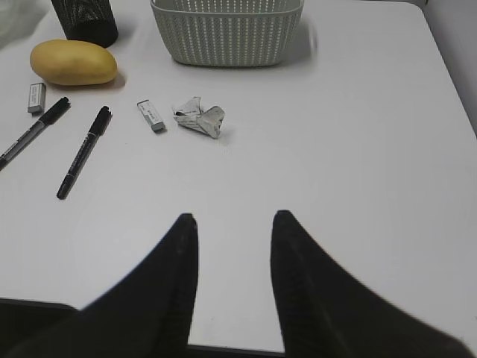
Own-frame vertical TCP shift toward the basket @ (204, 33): up
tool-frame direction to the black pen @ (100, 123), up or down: down
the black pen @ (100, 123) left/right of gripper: left
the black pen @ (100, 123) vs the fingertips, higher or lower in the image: higher
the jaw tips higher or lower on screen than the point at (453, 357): higher
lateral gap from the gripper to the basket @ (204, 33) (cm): 3.4 left
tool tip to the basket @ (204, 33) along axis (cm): 41.3
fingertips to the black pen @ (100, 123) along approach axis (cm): 34.2
